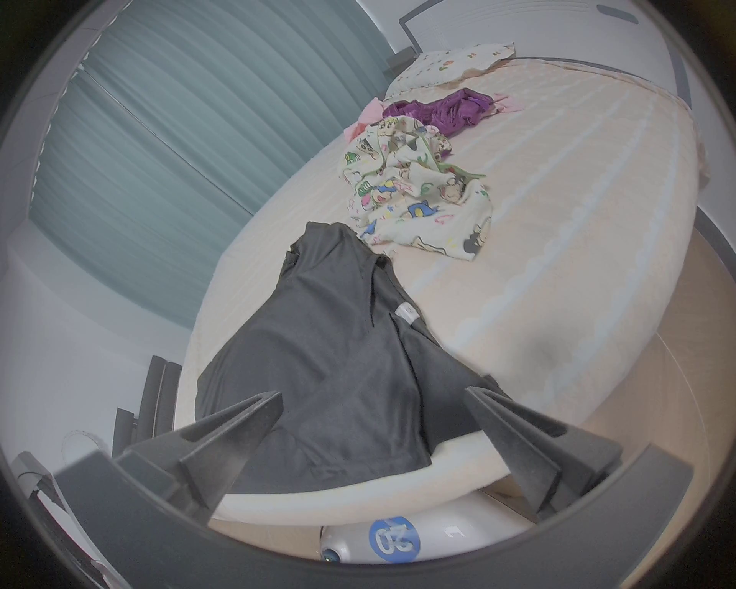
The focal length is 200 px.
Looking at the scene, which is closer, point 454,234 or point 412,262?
point 454,234

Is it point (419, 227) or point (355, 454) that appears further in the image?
point (419, 227)

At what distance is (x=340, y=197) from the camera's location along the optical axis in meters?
0.440

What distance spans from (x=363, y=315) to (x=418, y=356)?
83mm

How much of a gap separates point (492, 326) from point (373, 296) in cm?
12.9

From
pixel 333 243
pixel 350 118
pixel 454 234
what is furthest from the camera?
pixel 350 118

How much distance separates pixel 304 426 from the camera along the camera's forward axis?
0.616 ft

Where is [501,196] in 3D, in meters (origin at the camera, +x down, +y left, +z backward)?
(-0.121, -0.165, -0.201)

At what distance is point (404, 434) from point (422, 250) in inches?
7.58

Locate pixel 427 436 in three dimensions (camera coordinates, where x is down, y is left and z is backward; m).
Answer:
(0.108, -0.046, -0.129)

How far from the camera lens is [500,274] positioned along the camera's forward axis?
164 millimetres

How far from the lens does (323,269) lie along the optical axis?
0.320 meters

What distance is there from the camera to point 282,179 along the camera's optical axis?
133.6 centimetres

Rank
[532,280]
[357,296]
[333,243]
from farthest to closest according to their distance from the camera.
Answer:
[333,243] → [357,296] → [532,280]

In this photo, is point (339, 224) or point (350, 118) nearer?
point (339, 224)

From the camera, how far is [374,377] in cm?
17.6

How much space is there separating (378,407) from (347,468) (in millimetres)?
65

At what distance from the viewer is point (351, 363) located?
0.195m

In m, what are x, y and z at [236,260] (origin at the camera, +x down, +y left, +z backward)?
(-0.157, 0.598, -0.794)

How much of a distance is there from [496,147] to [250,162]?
1599 millimetres

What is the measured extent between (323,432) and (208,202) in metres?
1.811

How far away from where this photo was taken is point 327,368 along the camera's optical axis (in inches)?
8.32

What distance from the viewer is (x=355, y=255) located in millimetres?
285
